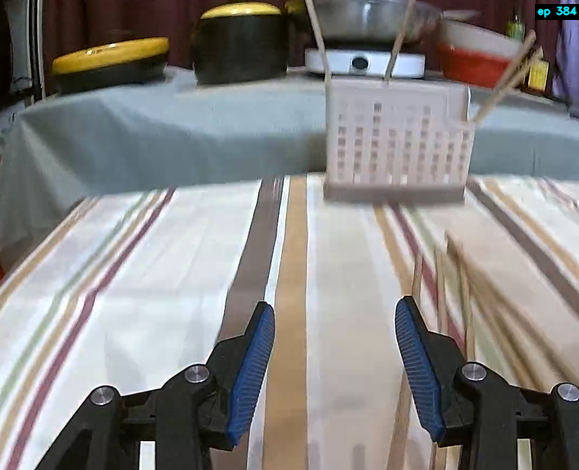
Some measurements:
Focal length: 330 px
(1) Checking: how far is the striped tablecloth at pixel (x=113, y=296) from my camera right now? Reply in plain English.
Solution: Close to 10 inches.
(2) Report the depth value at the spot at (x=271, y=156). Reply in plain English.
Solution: Close to 21 inches.
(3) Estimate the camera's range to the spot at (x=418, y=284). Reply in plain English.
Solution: About 10 inches.
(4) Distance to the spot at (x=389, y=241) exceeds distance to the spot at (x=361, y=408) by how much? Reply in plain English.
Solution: That's about 6 inches.
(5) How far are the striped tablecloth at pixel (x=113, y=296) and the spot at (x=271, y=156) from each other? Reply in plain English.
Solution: Around 14 inches, point to point.
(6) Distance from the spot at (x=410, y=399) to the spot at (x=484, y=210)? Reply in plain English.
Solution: 12 inches
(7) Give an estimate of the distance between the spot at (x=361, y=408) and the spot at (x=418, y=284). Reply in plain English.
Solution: Roughly 5 inches in a straight line.
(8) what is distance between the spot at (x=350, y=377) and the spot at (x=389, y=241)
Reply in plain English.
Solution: Somewhere around 7 inches.
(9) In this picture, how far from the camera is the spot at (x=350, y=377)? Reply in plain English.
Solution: Estimated at 8 inches.
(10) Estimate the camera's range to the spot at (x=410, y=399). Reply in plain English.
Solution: 7 inches from the camera.
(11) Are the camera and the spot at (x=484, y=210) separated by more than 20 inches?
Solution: no
